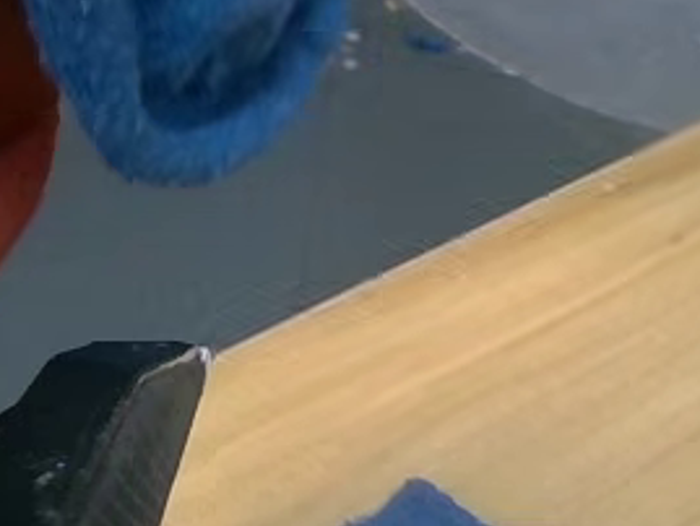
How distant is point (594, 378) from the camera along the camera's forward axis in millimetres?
228

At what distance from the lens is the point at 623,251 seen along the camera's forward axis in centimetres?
25.2

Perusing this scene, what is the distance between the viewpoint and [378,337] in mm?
235

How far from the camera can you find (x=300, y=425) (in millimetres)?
220

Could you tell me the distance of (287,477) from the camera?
21.1cm

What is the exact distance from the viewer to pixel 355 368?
23.0 cm

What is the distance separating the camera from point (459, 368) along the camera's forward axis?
230mm

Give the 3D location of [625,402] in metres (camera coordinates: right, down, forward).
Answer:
(0.061, 0.031, 0.224)

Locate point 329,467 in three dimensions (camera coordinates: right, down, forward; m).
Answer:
(-0.005, 0.043, 0.213)

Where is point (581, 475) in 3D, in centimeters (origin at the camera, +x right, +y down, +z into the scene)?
(4.9, 4.5, 21.2)

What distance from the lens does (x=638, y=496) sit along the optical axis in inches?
8.19

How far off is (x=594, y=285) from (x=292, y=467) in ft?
0.281

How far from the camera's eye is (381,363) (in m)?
0.231
